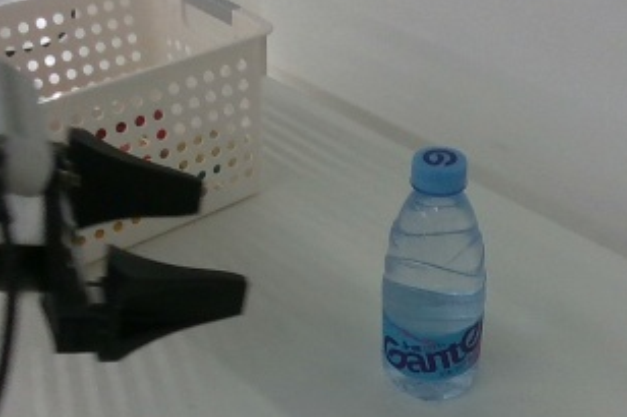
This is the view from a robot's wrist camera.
Between the bottle near (436, 281) and the dustbin near (133, 51), the greater distance from the camera belongs to the dustbin.
To fit around the bottle near (436, 281), the fingers should spread 6.3 centimetres.
The bottle near (436, 281) and the dustbin near (133, 51) are 46.0 centimetres apart.
